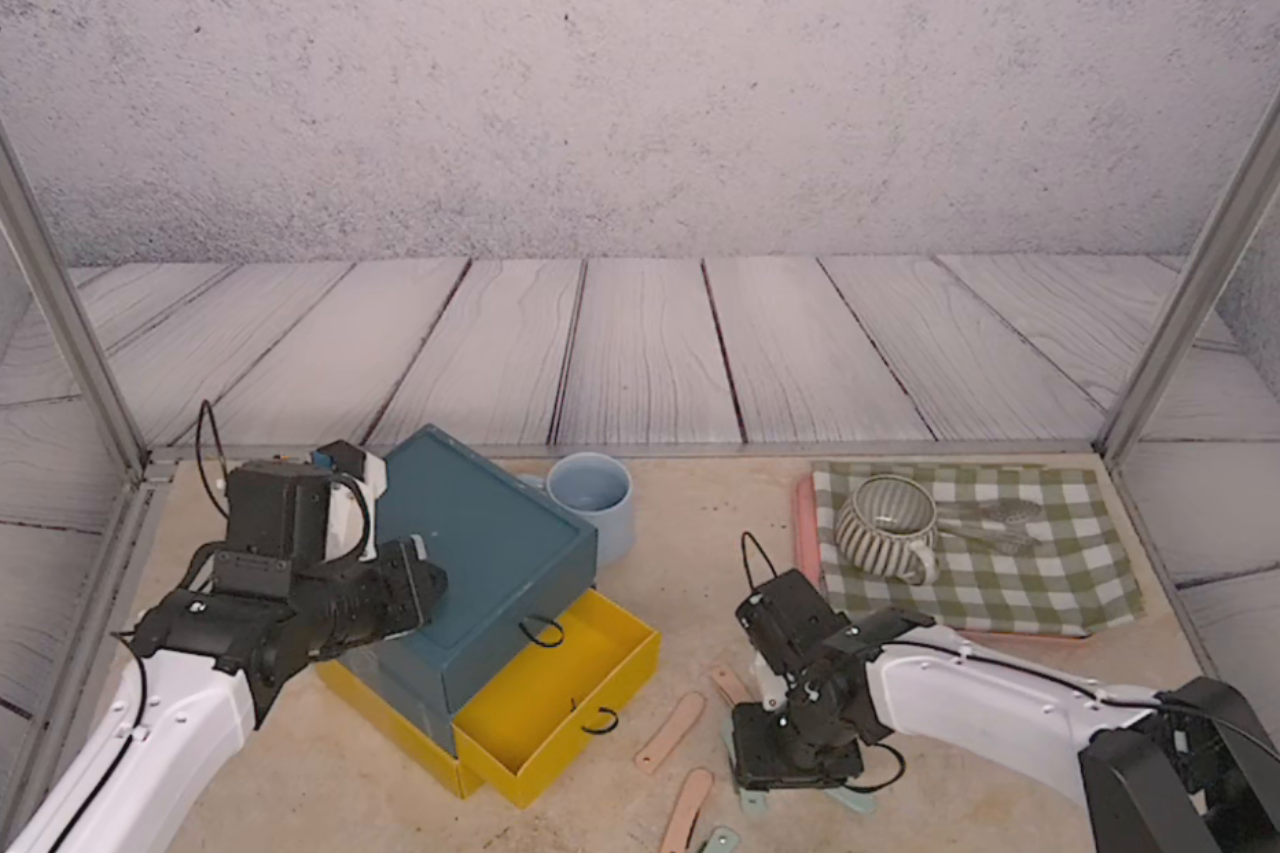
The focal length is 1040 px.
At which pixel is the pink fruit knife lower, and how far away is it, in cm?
(692, 795), 94.1 cm
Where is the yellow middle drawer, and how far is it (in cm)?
(563, 705), 85.0 cm
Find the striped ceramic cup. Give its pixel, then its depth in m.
(887, 524), 1.142 m
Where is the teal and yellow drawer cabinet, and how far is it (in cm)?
(522, 657), 87.4 cm
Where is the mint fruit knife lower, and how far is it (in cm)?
(725, 842), 91.5 cm
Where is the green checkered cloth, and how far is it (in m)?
(1025, 546), 1.112 m
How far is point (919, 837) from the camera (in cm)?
92.3
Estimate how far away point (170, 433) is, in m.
1.259
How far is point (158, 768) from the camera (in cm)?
50.4
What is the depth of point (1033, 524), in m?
1.144
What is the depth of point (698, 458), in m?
1.248
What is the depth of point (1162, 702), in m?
0.530
